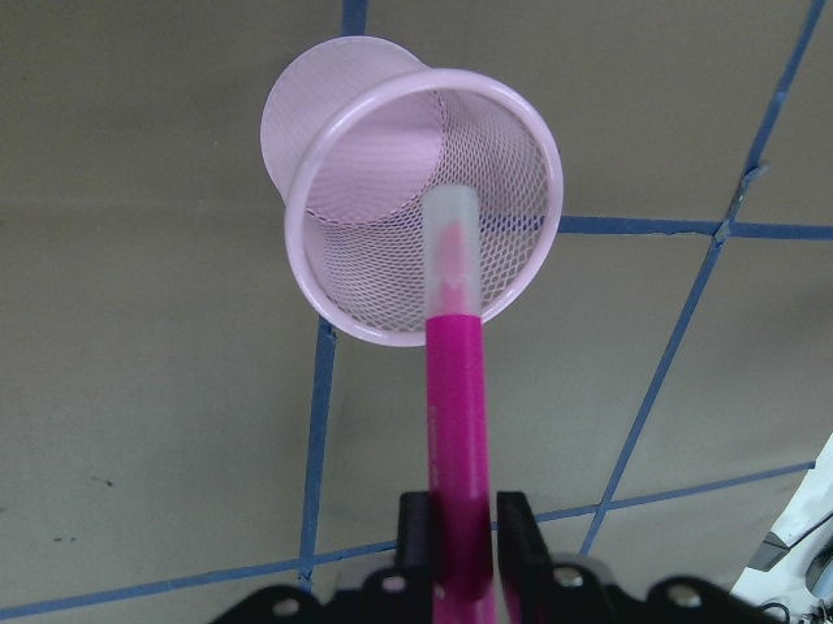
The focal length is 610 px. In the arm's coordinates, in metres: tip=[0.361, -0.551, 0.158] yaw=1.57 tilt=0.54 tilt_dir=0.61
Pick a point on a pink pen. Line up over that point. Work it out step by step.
Pink pen: at (458, 432)
Spot straight below the gripper: (463, 529)
Error right in the image ~ 0.002 m
Error up in the image ~ 0.028 m
Image right, in the arm's axes = (cos(yaw), sin(yaw)) = (cos(1.57), sin(1.57)) = (0.001, 1.000)
Image up, in the arm's axes = (-sin(yaw), cos(yaw)) = (-1.000, 0.001)
Move = error right * image right + error up * image up = 0.002 * (0.001, 1.000) + 0.028 * (-1.000, 0.001) = (-0.028, 0.002) m
Goal = tip + move = (0.361, -0.551) + (-0.028, 0.002) = (0.333, -0.549) m
Distance to move = sqrt((-0.028)**2 + 0.002**2) = 0.028 m
Lined up to begin with (within 0.02 m)? 0.028 >= 0.02, so no
